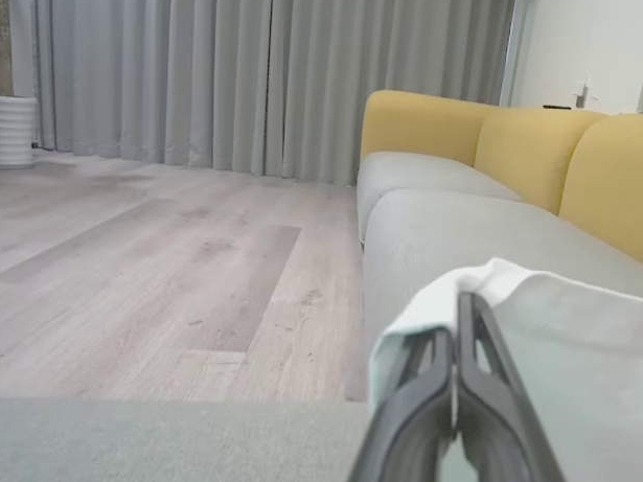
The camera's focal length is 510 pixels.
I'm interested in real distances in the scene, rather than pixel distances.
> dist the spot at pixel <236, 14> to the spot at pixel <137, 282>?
240.2 cm
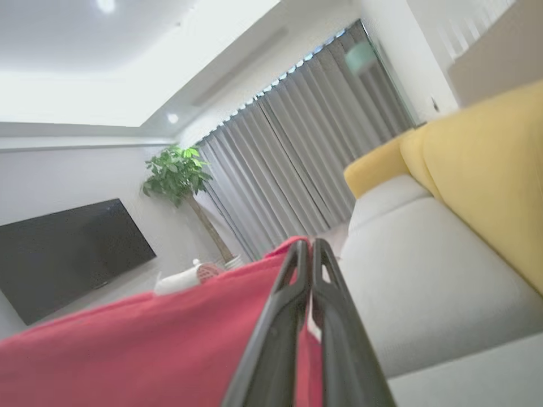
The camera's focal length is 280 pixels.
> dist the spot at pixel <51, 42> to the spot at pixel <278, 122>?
232.2 cm
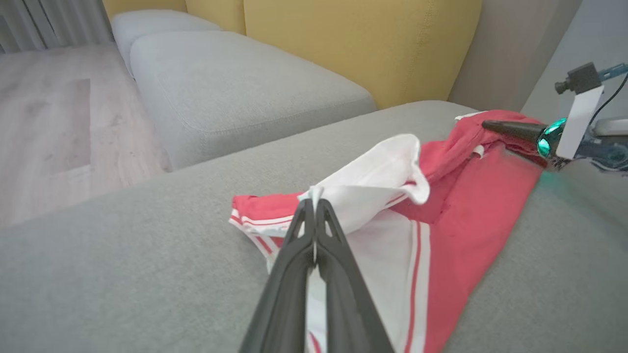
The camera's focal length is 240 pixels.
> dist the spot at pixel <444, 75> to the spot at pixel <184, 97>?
76.3 cm
